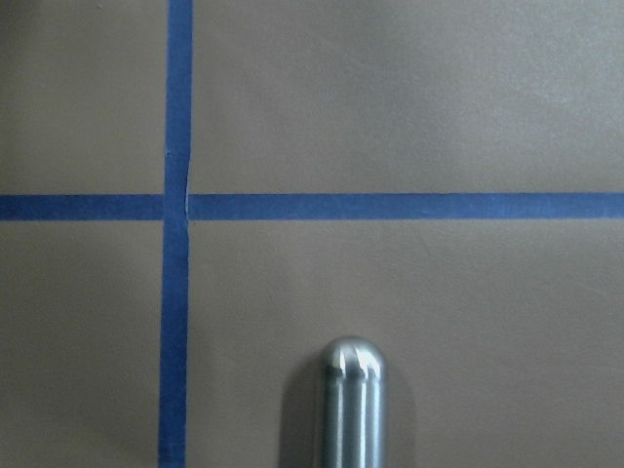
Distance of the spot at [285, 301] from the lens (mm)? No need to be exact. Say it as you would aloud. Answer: One hundred sixty-five millimetres
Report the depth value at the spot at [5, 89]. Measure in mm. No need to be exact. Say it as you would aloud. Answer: One hundred seventy-two millimetres
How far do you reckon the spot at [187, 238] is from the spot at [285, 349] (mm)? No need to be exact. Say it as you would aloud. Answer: Fifty-four millimetres
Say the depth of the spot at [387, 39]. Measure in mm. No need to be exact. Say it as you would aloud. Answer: One hundred seventy-two millimetres
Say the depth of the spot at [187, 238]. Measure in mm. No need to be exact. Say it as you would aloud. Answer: One hundred sixty-seven millimetres
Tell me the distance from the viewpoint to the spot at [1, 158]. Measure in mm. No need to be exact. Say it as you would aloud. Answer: One hundred seventy millimetres
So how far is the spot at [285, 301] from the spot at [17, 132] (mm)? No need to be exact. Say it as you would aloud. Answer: One hundred twenty millimetres
